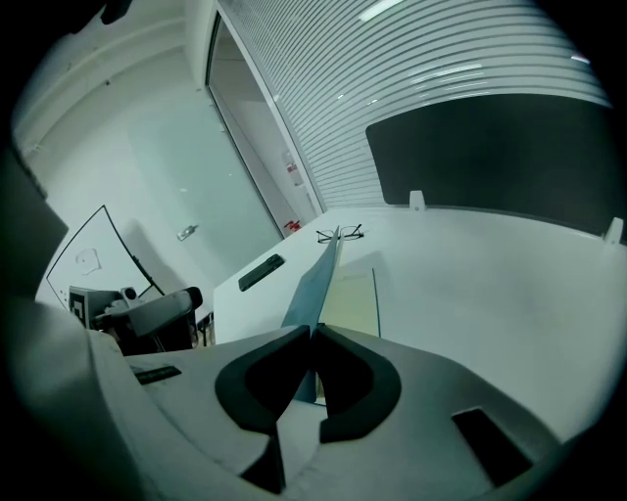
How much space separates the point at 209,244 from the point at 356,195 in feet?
4.47

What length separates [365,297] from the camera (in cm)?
21.0

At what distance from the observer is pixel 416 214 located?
0.34m

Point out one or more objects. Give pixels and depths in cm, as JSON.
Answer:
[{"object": "pale page", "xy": [355, 303], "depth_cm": 21.0}]

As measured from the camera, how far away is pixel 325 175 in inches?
24.26

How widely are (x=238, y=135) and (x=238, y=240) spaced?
1.17 metres

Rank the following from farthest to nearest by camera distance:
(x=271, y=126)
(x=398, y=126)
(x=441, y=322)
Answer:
(x=271, y=126) > (x=398, y=126) > (x=441, y=322)

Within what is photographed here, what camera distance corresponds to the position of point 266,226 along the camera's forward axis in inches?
60.35

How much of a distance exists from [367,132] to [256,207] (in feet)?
4.38

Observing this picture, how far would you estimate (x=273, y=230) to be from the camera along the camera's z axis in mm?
1584

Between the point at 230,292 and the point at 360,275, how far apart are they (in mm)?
365

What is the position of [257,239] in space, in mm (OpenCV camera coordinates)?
(-599, -106, 1503)

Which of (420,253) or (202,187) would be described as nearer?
(420,253)

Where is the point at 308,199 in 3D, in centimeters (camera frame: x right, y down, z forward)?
(-7.2, -61.9, 176.7)

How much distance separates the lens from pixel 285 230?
1733mm

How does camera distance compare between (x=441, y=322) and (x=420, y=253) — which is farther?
(x=420, y=253)

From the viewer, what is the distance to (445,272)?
17.7 cm

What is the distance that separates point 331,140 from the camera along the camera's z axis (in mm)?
479
